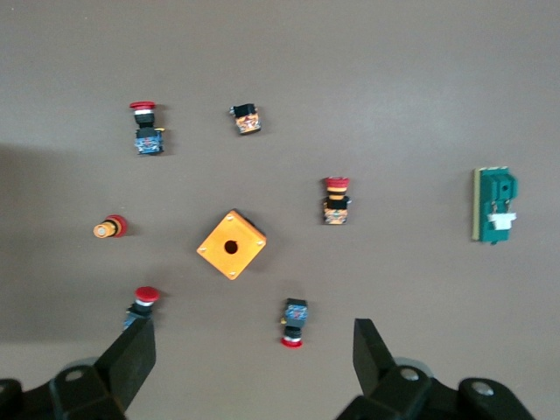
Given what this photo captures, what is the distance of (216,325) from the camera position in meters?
0.592

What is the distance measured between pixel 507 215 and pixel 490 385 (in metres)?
0.521

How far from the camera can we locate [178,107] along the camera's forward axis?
0.534 m

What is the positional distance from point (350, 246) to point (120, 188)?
0.393m

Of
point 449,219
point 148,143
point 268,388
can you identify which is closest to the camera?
point 148,143

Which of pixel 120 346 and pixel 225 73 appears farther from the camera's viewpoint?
pixel 225 73

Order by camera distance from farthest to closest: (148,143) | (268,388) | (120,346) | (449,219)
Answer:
1. (268,388)
2. (449,219)
3. (148,143)
4. (120,346)

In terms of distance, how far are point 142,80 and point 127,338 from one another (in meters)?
0.498

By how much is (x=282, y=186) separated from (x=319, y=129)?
109 mm

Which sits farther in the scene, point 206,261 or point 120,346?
point 206,261

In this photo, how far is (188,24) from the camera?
515mm

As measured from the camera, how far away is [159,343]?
23.46 inches

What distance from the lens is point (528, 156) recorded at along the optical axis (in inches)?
21.88

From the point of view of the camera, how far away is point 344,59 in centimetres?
52.7

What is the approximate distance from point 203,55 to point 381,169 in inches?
13.14

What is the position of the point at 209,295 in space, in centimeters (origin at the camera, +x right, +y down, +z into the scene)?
(-12.6, 14.0, 58.3)

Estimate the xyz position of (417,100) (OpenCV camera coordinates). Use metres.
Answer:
(0.216, -0.182, 0.539)

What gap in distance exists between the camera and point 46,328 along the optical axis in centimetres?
58.8

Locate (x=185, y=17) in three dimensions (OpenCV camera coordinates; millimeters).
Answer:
(-149, -299, 514)

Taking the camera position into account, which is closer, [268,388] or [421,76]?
[421,76]

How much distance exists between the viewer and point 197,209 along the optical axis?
0.560 m

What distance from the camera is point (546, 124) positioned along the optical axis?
0.548 metres

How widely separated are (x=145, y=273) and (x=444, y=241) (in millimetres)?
511
